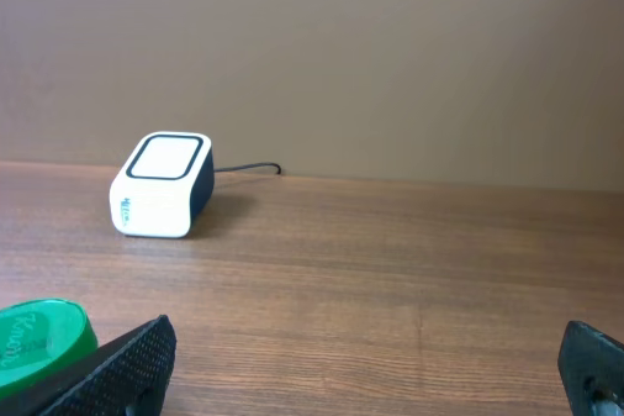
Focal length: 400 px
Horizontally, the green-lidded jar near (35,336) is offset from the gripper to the left.
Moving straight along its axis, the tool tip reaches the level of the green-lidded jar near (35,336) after 4 inches.
